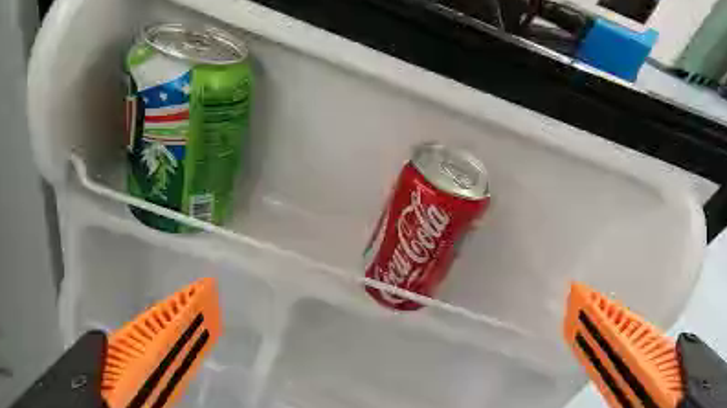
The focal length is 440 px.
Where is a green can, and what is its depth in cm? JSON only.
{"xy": [190, 81], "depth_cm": 22.2}
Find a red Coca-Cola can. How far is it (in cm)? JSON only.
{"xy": [439, 197], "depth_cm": 24.1}
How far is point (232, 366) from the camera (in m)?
0.341
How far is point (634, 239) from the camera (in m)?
0.290
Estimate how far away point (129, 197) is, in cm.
25.8
